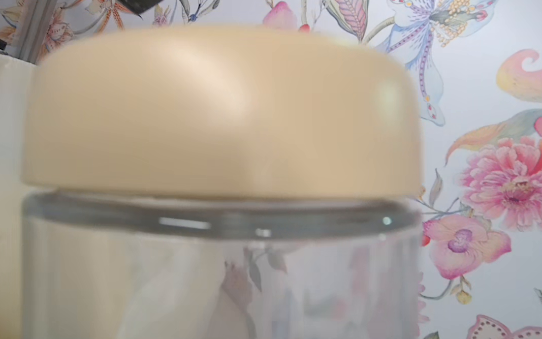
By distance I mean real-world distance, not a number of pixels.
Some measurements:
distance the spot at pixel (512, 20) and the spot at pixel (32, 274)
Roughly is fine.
61 centimetres
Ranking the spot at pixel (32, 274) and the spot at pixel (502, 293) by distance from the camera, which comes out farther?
the spot at pixel (502, 293)
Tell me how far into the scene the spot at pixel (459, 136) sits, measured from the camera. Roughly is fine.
54 centimetres
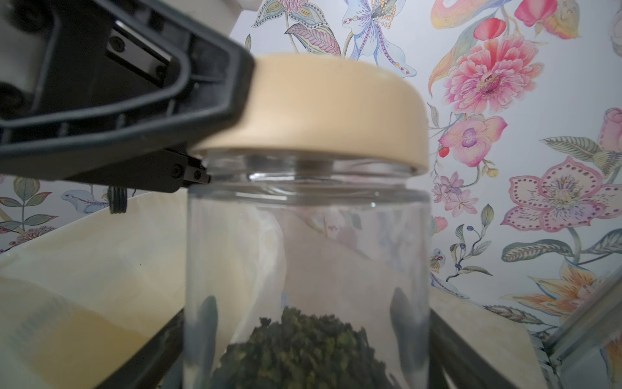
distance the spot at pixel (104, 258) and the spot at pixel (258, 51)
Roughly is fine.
56 centimetres
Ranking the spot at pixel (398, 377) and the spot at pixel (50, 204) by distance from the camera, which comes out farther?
the spot at pixel (50, 204)
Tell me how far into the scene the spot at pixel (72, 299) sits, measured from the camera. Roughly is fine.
27 centimetres
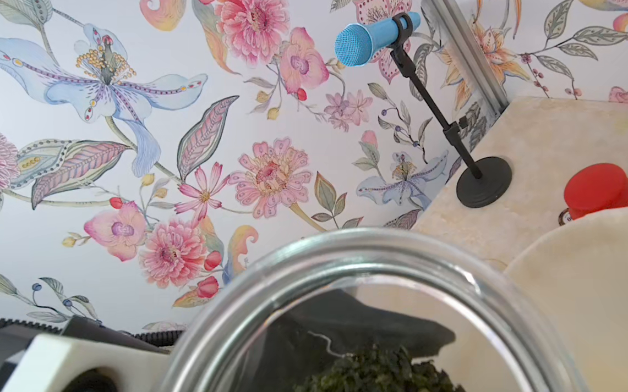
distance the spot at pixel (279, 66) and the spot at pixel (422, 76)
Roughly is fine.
31 centimetres
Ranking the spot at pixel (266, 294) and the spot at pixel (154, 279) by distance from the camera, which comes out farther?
the spot at pixel (154, 279)
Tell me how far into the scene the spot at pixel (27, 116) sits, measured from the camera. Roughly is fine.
60 centimetres
